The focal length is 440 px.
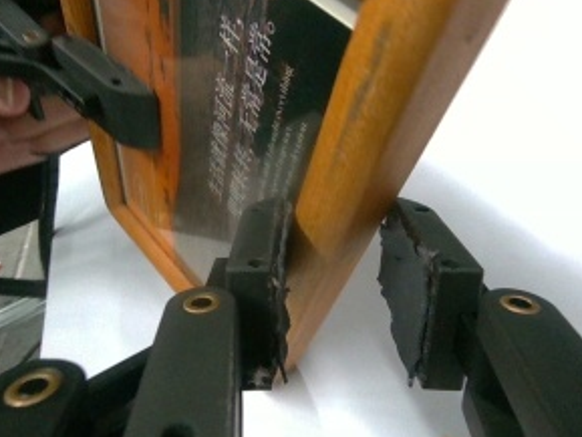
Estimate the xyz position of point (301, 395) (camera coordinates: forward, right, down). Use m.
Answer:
(0.178, 0.004, 0.072)

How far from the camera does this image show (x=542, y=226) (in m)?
0.196

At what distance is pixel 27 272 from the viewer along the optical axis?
52.29 inches

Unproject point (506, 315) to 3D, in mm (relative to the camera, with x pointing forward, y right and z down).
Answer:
(66, 33, 15)

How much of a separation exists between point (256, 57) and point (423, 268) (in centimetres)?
5.7

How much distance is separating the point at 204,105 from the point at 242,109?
0.96 inches

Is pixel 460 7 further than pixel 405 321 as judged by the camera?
No

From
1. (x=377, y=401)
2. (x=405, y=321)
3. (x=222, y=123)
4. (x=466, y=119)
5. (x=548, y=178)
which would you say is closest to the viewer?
(x=405, y=321)

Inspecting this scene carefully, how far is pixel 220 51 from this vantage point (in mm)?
106

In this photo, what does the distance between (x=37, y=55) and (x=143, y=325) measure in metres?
0.139

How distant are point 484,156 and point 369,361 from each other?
5.29 inches

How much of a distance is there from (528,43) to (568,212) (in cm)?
16.9

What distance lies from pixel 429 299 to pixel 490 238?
141 millimetres

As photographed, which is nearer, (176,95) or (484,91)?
(176,95)

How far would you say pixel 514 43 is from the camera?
12.31 inches

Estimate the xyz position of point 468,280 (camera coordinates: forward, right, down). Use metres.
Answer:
(0.074, 0.030, 0.011)

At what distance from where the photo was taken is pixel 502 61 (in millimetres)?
302

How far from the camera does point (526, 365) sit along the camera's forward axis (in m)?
0.056

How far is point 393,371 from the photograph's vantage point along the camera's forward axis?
0.173 metres

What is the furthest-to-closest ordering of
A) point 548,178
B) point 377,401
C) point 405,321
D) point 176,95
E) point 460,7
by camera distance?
point 548,178
point 377,401
point 176,95
point 405,321
point 460,7

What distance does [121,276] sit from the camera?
0.266 metres

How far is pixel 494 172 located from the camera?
0.230m

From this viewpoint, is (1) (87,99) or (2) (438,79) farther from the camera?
(1) (87,99)
